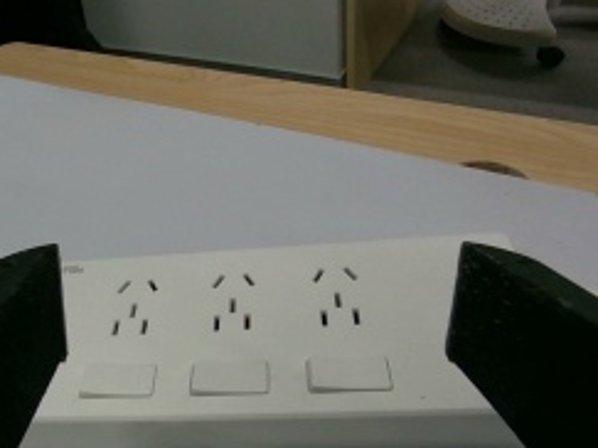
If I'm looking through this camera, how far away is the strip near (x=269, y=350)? 20.8 centimetres.
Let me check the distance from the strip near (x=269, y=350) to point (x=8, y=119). 33.5 centimetres.
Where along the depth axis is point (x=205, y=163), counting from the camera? 34.6 centimetres.
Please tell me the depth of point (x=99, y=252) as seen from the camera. 29.0 centimetres.
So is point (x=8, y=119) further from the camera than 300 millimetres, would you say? Yes.
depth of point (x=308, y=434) 19.6 centimetres.
